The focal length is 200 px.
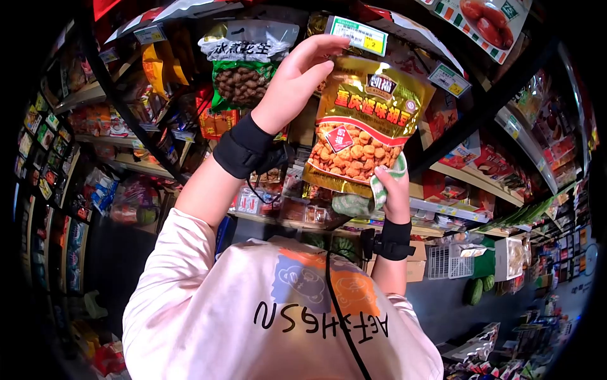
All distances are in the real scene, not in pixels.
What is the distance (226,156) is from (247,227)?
1234 mm

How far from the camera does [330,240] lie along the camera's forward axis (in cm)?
134.0

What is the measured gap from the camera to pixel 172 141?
0.690 meters

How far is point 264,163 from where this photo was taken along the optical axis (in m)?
0.285

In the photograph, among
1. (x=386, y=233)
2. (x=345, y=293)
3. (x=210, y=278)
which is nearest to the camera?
(x=210, y=278)

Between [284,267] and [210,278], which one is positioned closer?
[210,278]

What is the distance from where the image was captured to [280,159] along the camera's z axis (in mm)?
285

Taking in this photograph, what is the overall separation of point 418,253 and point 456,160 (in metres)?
1.196

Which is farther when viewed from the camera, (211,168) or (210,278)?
(211,168)

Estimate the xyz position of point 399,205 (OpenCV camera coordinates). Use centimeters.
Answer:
(16.5, 2.0, 32.9)

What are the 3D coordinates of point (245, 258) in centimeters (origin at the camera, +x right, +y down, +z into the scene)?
(-8.9, 8.9, 25.4)

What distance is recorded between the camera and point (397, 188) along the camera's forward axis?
1.046 feet

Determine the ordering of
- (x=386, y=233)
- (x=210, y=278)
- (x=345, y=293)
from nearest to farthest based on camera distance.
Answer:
1. (x=210, y=278)
2. (x=345, y=293)
3. (x=386, y=233)

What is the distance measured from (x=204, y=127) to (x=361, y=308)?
0.780 metres

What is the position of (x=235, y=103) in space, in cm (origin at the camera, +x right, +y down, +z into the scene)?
(-17.4, -21.4, 40.0)

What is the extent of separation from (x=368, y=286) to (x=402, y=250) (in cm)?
14.4

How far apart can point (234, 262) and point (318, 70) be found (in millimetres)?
267

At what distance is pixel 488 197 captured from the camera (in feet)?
2.314

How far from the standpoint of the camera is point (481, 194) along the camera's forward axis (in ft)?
2.274

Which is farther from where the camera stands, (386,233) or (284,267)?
(386,233)

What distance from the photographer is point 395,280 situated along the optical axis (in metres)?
0.372

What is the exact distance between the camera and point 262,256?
260 millimetres

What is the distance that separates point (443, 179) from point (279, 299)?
657 mm
